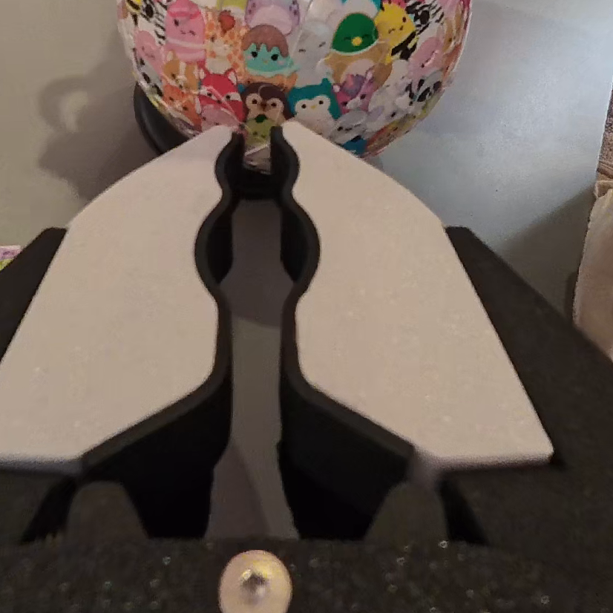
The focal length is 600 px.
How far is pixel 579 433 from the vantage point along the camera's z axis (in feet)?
0.236

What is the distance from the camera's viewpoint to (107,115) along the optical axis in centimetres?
23.4

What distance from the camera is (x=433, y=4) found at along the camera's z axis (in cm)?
16.6

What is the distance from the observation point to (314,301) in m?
0.084

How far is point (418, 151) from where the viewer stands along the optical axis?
1.009ft

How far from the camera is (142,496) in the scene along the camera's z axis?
76 millimetres

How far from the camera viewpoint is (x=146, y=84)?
0.613ft

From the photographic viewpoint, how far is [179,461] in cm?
7.5

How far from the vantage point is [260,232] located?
245 mm

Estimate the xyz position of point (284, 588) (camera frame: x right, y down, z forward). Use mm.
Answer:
(-2, 22, 56)

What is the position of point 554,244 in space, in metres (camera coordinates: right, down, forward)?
(0.128, -0.036, 0.321)
